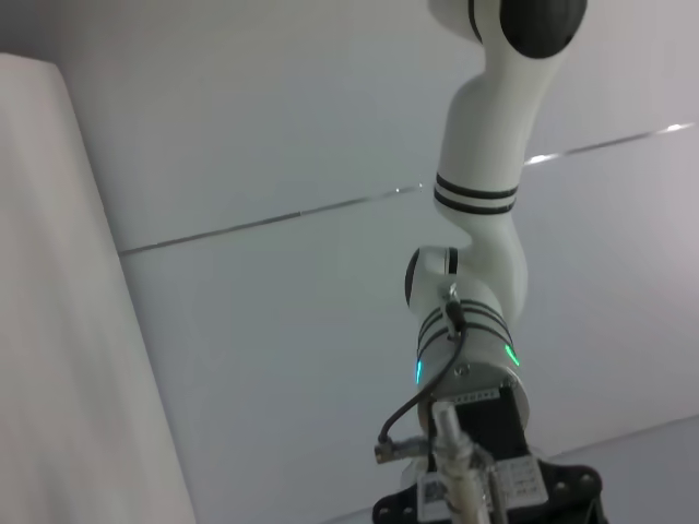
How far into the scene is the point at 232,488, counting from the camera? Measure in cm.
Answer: It's about 85 cm away.
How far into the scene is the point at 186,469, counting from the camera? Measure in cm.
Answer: It's about 83 cm away.
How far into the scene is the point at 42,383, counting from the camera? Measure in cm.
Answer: It's about 42 cm away.
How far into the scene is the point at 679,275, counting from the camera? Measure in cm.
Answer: It's about 88 cm away.
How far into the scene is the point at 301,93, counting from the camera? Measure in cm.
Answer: It's about 74 cm away.
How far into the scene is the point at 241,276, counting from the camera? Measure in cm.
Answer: It's about 79 cm away.
